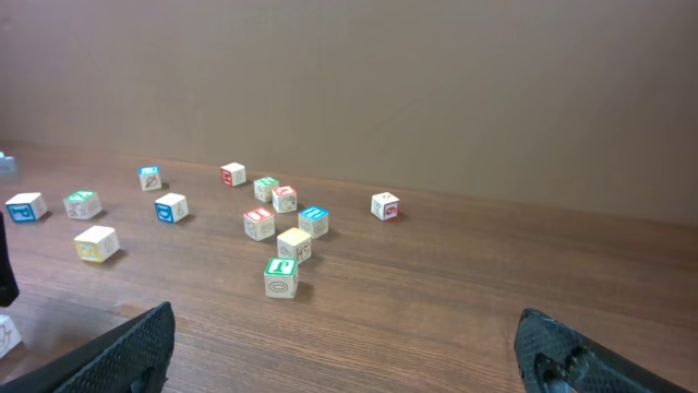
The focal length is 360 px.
the small wooden cube seen at (98, 240) horizontal offset from tool tip: left 285 millimeters
the red-faced cube seen at (384, 201) lateral position vs fingertips: right 54 millimeters
the red-faced cube seen at (384, 201) distance along gripper axis: 396 millimeters
axial distance tip to the small wooden cube seen at (98, 240): 270 millimeters
